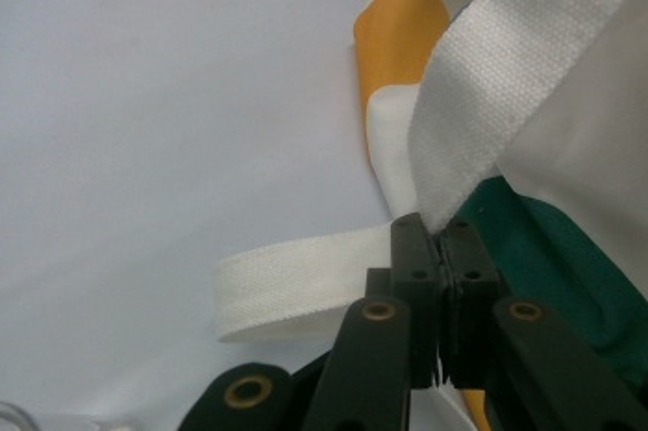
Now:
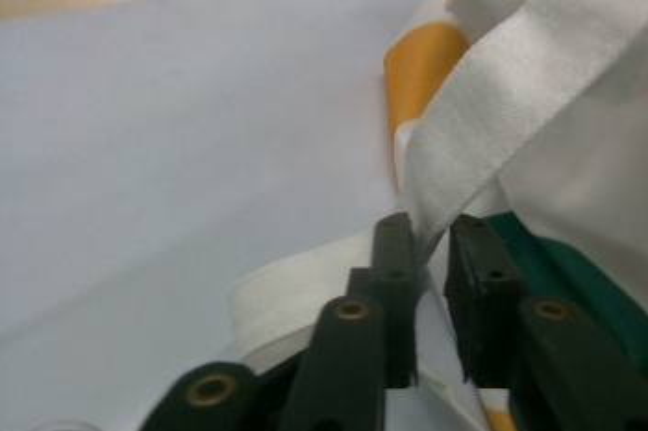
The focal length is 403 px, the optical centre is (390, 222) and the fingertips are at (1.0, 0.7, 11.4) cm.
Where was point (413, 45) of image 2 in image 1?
[384, 8]
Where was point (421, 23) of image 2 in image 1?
out of view
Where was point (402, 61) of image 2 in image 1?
[373, 27]
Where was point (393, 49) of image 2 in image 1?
[363, 14]
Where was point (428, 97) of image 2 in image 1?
[401, 63]
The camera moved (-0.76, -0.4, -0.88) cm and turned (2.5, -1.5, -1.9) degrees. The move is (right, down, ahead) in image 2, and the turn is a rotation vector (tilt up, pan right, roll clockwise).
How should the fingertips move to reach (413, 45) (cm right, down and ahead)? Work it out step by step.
Same point in image 1: (384, 8)
Lens distortion: small
Without the rotation = (384, 8) rotated by (-2.5, 1.5, 1.9) degrees = (401, 30)
Shift in y = 30 - 45 = -15 px
Pixels from centre = 30 - 222 = -192 px
Depth = (focal length · move down - pixels from centre · move ahead) / shift = (403 · (-0.4) - (-192) · (-0.88)) / (-15) = (-161.2 - 168.96) / (-15) = -330.16 / (-15) = 22.0 cm
Right of the camera = (x - centre x) · depth / focal length = (413 - 390) · 22.0 / 403 = 1.3 cm
Down from the camera = (y - centre y) · depth / focal length = (45 - 222) · 22.0 / 403 = -9.7 cm
Offset = (right, down, depth) - fingertips = (1.3, -9.7, 22.0) - (1.0, 0.7, 11.4) = (0.3, -10.4, 10.6) cm
Would the fingertips close on that exact spot? no
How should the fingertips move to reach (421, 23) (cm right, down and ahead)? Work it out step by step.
Same point in image 1: out of view, so can't triangulate
Depth ≈ 22.4 cm
Right of the camera = (x - centre x) · depth / focal length = (421 - 390) · 22.4 / 403 = 1.7 cm
Down from the camera = (y - centre y) · depth / focal length = (23 - 222) · 22.4 / 403 = -11.1 cm
Offset = (right, down, depth) - fingertips = (1.7, -11.1, 22.4) - (1.0, 0.7, 11.4) = (0.7, -11.8, 11.0) cm
Would the fingertips close on that exact spot? no
